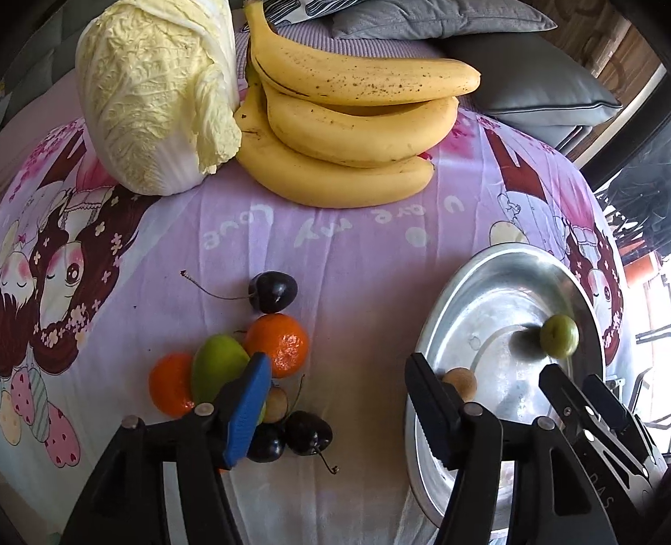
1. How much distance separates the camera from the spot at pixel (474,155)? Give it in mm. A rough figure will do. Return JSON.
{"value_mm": 253}
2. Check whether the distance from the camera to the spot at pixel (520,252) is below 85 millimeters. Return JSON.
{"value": false}
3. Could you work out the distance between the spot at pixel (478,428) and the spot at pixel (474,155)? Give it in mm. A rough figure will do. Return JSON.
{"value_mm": 289}
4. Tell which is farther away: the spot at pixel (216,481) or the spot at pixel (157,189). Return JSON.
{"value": "spot at pixel (157,189)"}
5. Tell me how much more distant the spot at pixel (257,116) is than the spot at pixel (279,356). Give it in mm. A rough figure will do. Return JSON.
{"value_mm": 21}
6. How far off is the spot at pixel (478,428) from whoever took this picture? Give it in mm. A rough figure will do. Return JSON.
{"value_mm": 61}
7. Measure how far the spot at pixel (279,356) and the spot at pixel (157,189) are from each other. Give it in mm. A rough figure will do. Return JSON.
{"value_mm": 155}
